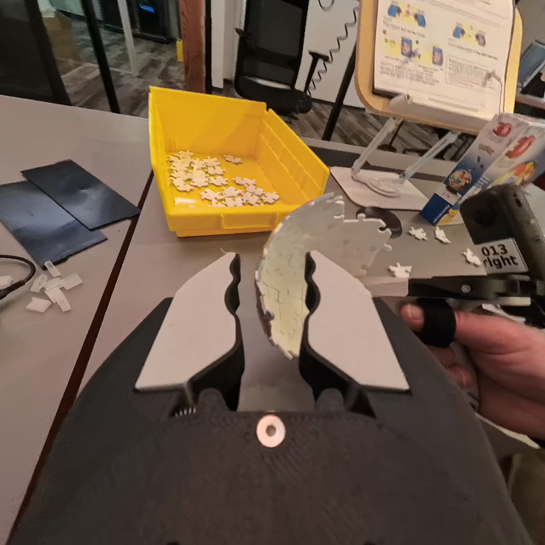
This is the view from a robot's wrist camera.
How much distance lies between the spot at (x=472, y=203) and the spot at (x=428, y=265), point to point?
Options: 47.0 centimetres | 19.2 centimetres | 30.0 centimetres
19.2 centimetres
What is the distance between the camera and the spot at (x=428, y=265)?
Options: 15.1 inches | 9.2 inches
15.1 inches
